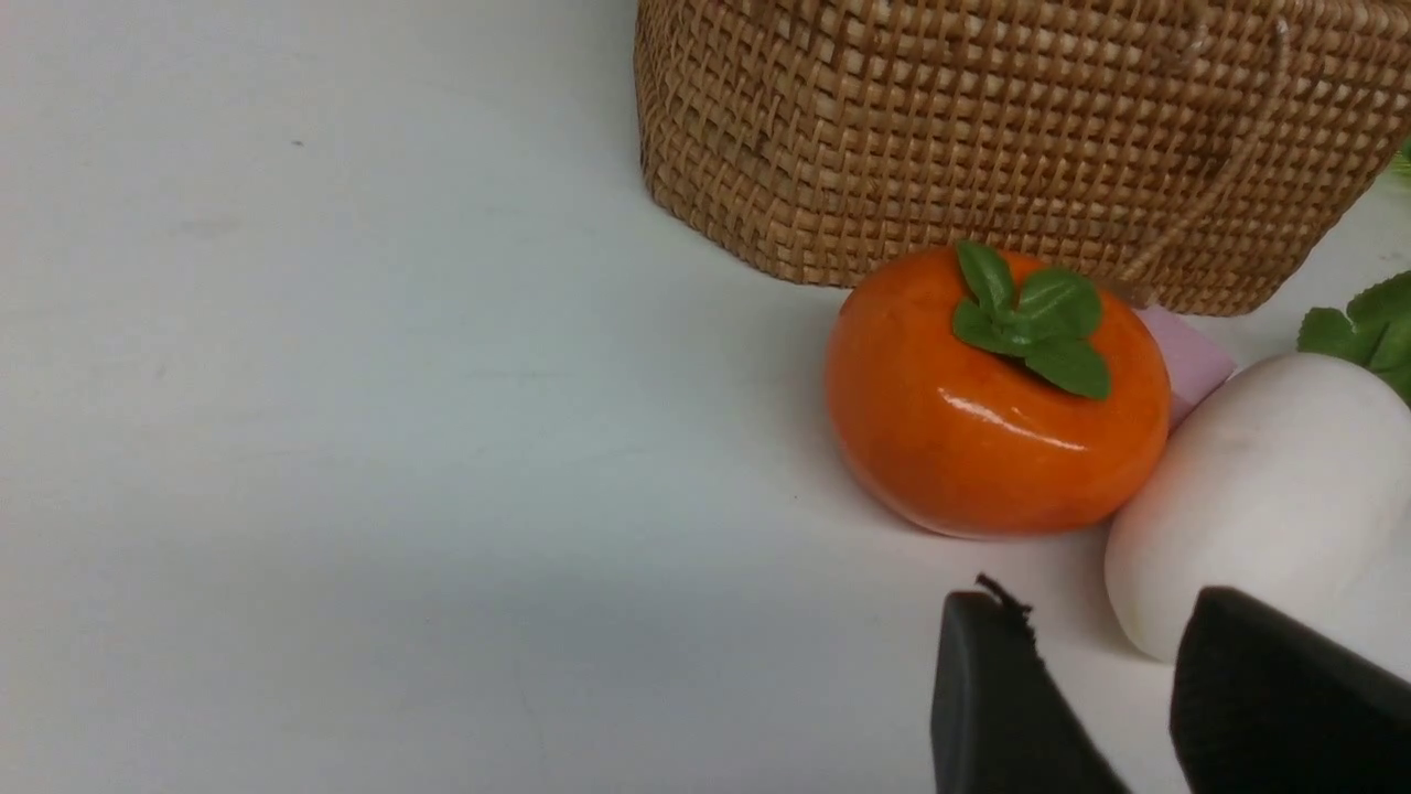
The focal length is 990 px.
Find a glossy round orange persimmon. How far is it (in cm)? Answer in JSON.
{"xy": [997, 455], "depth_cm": 21.8}
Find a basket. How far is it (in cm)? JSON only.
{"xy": [1143, 141], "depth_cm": 30.2}
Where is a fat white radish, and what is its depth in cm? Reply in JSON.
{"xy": [1266, 511], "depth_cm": 22.6}
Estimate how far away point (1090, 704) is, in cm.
23.8
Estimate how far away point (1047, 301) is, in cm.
23.1
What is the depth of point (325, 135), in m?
0.33
